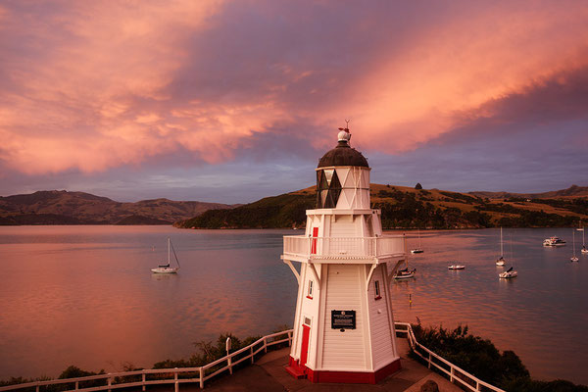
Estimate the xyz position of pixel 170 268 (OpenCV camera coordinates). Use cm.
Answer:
(-2298, 1335, 7256)

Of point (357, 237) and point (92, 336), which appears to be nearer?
point (357, 237)

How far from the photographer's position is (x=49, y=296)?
50312 millimetres

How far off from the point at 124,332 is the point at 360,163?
29285mm

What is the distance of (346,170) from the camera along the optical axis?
1411cm

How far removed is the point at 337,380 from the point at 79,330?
30550 millimetres

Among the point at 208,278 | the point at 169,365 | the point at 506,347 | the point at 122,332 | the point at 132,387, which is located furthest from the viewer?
the point at 208,278

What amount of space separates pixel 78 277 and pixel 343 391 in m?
64.7

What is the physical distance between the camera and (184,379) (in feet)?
43.0

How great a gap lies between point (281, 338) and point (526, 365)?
15983mm

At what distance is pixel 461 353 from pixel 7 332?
37.1 m

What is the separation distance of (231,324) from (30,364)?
1509 centimetres

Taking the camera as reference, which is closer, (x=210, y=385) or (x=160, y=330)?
(x=210, y=385)

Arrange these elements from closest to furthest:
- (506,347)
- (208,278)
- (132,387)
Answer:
(132,387) < (506,347) < (208,278)

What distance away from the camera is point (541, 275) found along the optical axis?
6209 cm

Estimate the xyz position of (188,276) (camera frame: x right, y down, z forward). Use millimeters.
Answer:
(-17846, 13696, 66312)

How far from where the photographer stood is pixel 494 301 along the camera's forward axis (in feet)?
147

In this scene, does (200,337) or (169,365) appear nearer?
(169,365)

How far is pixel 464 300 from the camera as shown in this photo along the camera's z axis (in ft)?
148

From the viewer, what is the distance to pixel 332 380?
13.1 m

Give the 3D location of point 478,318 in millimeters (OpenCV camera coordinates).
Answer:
(17283, 11507, 36625)

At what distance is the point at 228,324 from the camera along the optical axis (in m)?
35.4

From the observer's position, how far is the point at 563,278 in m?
59.1
